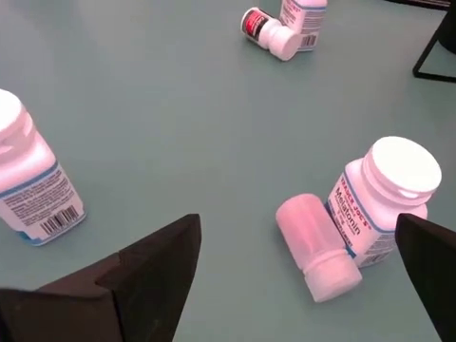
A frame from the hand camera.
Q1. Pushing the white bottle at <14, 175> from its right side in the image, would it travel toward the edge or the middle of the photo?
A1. The edge.

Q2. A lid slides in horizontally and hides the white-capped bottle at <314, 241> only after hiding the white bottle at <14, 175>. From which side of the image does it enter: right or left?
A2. Left.

